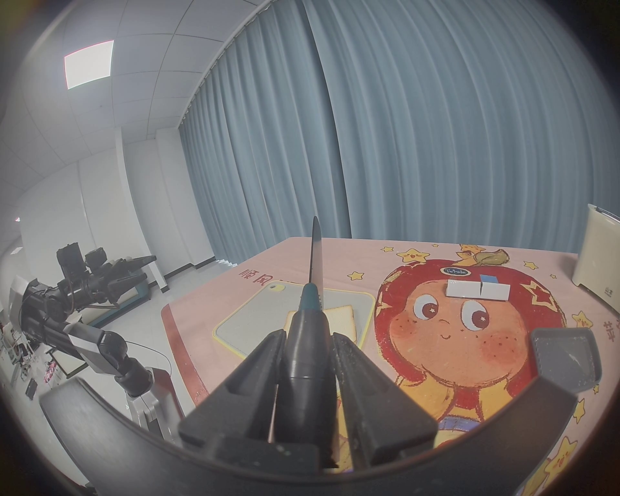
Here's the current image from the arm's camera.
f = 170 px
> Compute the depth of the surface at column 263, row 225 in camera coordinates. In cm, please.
~173.7 centimeters
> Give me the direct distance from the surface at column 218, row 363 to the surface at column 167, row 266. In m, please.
~3.683 meters
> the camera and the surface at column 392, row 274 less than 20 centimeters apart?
no
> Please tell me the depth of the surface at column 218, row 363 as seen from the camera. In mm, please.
~209 millimeters
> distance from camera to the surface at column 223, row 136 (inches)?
~62.2 inches
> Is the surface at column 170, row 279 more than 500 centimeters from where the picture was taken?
no
